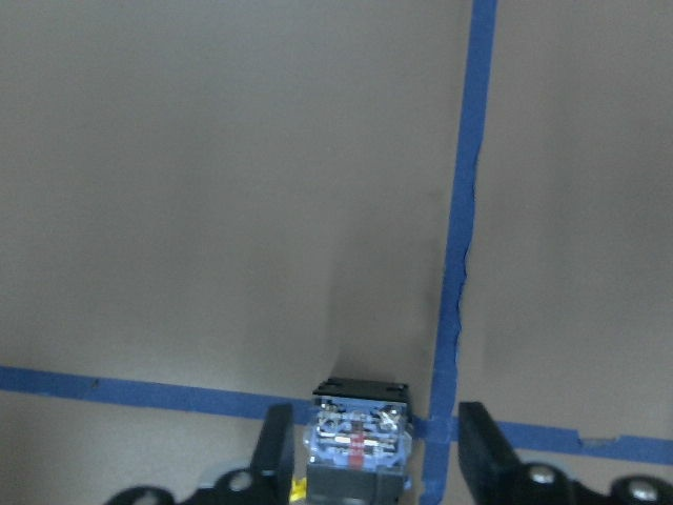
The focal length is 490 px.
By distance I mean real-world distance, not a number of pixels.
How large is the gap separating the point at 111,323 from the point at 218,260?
0.048 meters

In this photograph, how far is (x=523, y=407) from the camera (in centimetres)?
18.5

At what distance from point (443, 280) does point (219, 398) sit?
3.82 inches

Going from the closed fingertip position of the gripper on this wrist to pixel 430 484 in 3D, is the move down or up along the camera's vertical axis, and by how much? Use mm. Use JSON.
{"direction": "down", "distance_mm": 29}

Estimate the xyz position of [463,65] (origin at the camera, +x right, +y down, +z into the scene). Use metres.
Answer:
(0.049, -0.074, 0.191)

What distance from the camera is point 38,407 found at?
18.8cm

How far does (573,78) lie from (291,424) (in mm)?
166

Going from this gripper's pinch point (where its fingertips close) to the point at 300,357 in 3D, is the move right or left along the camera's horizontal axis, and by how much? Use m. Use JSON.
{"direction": "left", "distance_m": 0.027}

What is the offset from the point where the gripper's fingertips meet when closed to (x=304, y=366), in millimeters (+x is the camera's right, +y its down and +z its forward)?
(-25, -15, 27)

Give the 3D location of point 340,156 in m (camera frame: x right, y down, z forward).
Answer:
(0.001, -0.038, 0.190)

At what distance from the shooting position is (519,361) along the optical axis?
18.6 centimetres

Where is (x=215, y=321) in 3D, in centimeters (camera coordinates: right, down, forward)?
(-4.7, 2.6, 18.8)

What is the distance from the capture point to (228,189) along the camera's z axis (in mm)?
190

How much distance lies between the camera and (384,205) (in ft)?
0.621

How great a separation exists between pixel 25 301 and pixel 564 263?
0.209 m

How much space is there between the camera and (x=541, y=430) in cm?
18.5

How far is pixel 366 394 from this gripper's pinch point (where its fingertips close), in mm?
12

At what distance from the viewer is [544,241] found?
0.188 m

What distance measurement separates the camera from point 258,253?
18.9cm

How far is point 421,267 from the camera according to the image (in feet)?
0.617

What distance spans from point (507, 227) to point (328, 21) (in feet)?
0.351

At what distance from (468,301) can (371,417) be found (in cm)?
5.9
